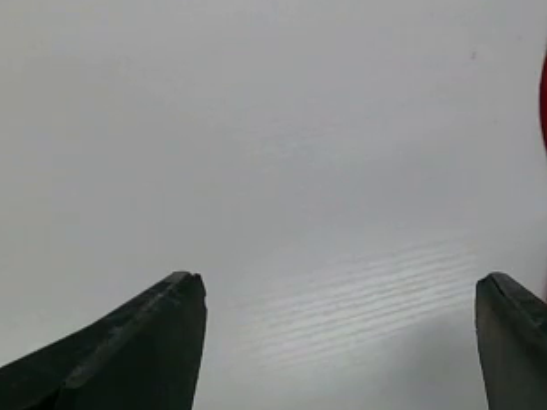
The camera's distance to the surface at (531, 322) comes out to 105 millimetres.
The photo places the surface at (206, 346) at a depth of 374 millimetres.
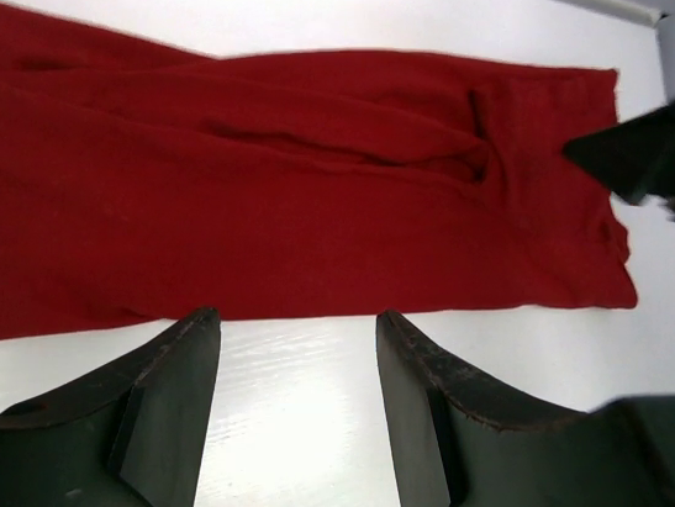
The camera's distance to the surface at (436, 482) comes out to 79 millimetres.
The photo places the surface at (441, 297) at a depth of 406 millimetres.
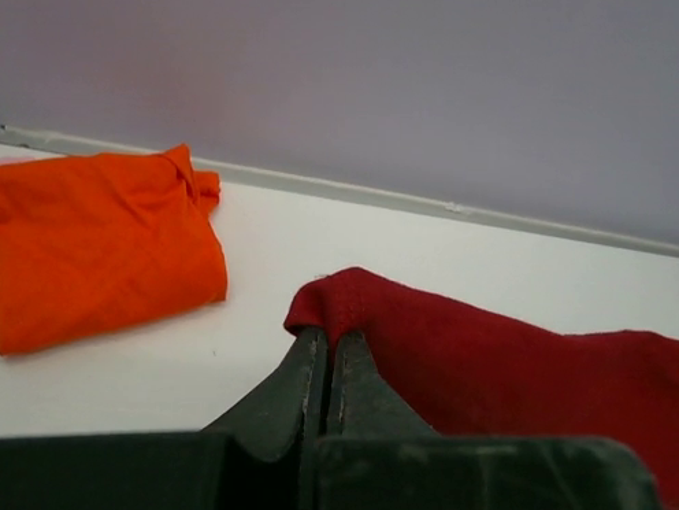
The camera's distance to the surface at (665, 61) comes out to 602 millimetres.
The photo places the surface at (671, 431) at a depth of 221 millimetres.
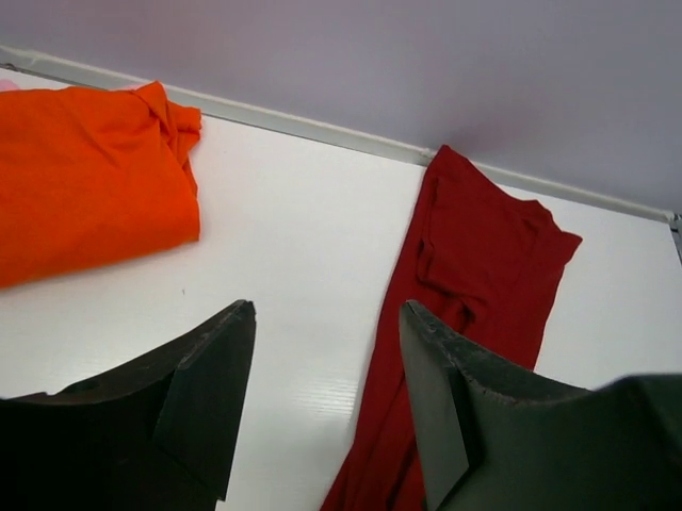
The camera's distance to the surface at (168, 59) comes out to 513 millimetres.
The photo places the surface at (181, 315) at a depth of 444 millimetres.
